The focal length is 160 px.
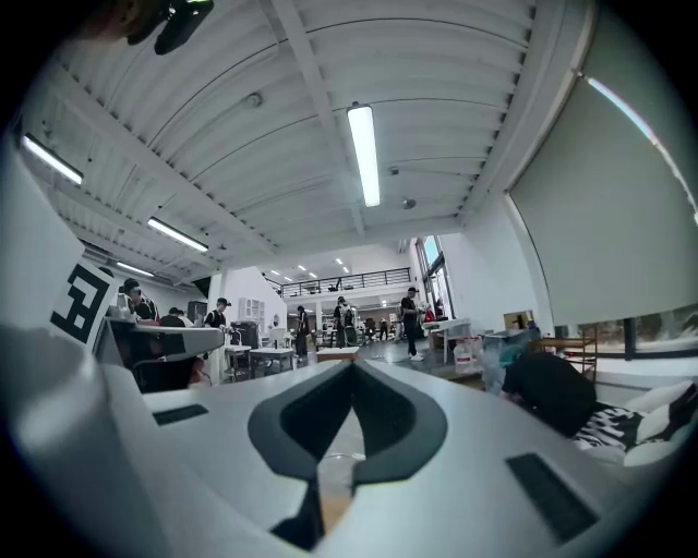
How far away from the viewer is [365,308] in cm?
530.9

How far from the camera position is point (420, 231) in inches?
106.65

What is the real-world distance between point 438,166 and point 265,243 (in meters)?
3.01

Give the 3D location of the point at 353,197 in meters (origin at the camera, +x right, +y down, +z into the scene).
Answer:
(-0.003, -1.060, 1.991)

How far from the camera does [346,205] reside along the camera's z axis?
2.13 m

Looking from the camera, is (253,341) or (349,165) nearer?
(349,165)

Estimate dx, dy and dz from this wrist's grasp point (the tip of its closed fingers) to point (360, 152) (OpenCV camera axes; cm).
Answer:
(6.0, -113.5, 108.1)

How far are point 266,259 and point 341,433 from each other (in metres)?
3.16

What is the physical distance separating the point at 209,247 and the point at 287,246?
5.633ft

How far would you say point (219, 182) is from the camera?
1476mm

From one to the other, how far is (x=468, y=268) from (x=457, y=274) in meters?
0.48

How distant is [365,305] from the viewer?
5.33 metres

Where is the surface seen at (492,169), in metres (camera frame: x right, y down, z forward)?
(1.670, -1.342, 1.417)

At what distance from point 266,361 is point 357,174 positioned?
135.76 inches

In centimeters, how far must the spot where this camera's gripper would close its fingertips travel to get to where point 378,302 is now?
531.0

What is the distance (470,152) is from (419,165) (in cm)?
64.8

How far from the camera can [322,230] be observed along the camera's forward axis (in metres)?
2.81

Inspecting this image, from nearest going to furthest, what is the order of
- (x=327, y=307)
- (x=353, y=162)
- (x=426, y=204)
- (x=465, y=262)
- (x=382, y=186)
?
(x=353, y=162) → (x=382, y=186) → (x=426, y=204) → (x=465, y=262) → (x=327, y=307)

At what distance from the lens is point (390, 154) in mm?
1497

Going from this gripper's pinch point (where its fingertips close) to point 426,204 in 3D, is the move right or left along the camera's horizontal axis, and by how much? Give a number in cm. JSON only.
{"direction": "right", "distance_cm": 115.0}

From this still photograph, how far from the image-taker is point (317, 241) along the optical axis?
3.01 m

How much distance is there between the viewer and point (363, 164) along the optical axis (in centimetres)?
131.0

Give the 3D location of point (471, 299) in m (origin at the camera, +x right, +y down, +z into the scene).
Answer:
(2.197, 0.354, 2.704)

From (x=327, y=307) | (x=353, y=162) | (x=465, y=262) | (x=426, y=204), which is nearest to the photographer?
(x=353, y=162)

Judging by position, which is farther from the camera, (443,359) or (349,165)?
(443,359)

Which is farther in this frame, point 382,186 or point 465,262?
point 465,262

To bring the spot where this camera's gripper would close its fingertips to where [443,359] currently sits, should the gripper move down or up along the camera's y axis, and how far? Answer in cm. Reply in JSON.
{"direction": "down", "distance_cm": 141.2}
